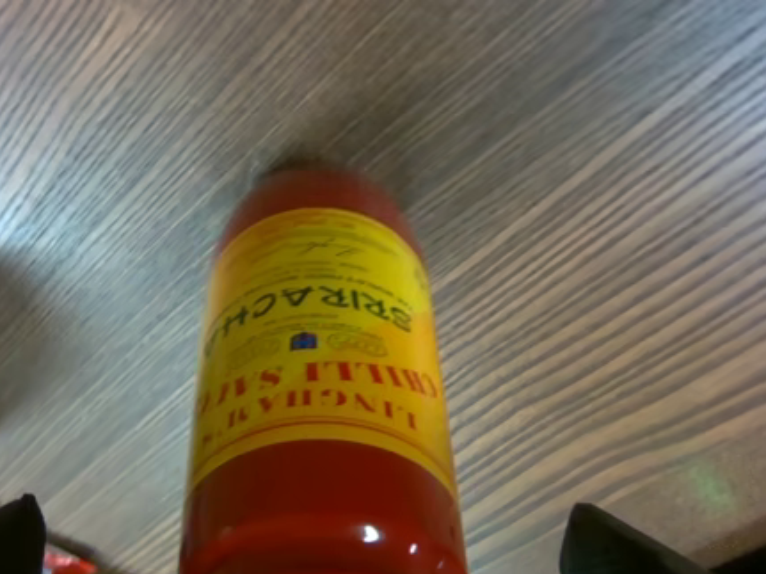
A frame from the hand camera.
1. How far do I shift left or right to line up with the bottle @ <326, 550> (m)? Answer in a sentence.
Taken left-right from the claw, the bottle @ <326, 550> is located 0.004 m to the right.
